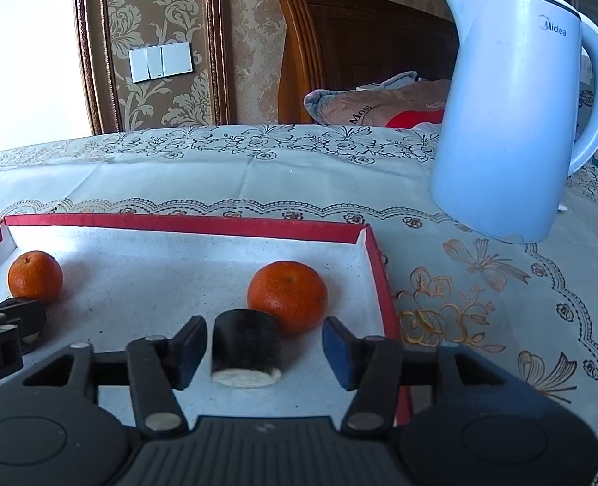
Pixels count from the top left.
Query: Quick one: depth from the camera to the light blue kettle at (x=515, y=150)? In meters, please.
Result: 0.248
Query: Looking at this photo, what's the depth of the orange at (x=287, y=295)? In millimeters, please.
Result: 176
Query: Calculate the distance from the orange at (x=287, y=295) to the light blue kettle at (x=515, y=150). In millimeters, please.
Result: 234
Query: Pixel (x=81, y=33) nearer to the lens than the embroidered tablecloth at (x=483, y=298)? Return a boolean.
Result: False
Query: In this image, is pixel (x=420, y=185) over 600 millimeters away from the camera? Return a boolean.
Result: False
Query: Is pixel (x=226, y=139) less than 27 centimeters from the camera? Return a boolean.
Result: False
